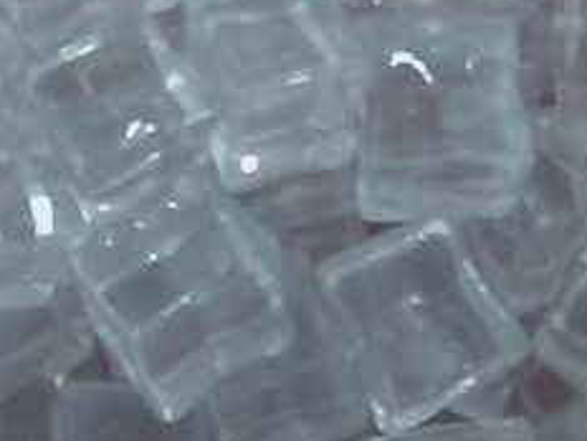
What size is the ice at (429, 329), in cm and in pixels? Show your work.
Physical size ≈ 2.6 cm
Opposite edges: (390, 235), (458, 396)
Size in pixels = √((458 − 390)² + (396 − 235)²) = 175 px
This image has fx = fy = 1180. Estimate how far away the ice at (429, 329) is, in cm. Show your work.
Distance = focal length × physical size / size in pixels = 1180 × 2.6 / 175 = 17.5 cm
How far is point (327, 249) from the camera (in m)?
0.174
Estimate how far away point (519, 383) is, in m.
0.173
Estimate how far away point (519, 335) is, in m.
0.167
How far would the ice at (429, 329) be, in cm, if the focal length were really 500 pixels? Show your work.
Distance = focal length × physical size / size in pixels = 500 × 2.6 / 175 = 7.4 cm
